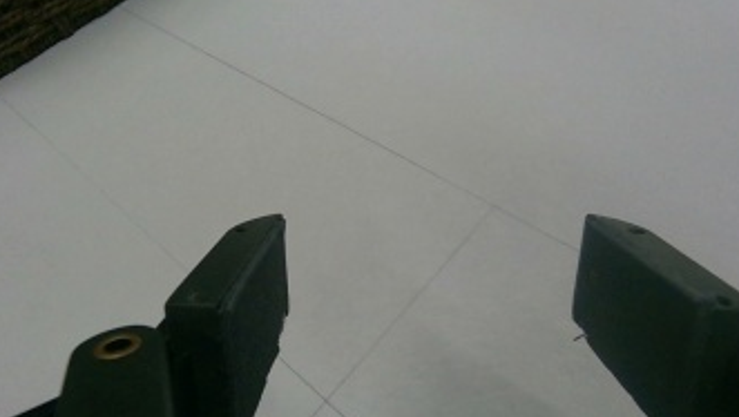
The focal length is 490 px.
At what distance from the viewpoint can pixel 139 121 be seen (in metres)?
0.25

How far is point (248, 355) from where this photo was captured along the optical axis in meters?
0.08

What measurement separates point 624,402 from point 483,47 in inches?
6.76

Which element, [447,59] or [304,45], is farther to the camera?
[304,45]

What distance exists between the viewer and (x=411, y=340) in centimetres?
15.8

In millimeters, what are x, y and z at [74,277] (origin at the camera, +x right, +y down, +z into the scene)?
(-119, 28, 199)

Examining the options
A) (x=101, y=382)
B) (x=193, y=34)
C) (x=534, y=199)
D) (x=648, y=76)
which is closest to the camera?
(x=101, y=382)

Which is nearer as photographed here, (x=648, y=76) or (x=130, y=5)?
(x=648, y=76)

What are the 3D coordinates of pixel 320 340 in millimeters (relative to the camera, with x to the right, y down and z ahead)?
(-16, 45, 164)

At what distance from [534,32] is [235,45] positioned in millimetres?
161

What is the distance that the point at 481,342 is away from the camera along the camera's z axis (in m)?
0.15

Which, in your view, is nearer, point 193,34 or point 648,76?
point 648,76

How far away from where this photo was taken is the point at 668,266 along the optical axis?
0.247ft

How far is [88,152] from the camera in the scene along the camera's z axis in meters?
0.24

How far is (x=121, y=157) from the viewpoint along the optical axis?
0.24m

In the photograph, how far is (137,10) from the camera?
1.043 ft

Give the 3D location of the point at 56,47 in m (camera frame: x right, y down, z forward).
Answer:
(-0.191, -0.098, 0.306)

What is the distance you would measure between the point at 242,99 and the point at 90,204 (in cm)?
8.5

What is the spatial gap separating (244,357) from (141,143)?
197 mm

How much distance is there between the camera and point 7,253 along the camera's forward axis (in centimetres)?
21.3

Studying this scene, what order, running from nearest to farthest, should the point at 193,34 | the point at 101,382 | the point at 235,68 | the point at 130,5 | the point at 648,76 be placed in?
the point at 101,382 → the point at 648,76 → the point at 235,68 → the point at 193,34 → the point at 130,5

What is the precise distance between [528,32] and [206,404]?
23.0 cm

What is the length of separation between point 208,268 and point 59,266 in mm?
162
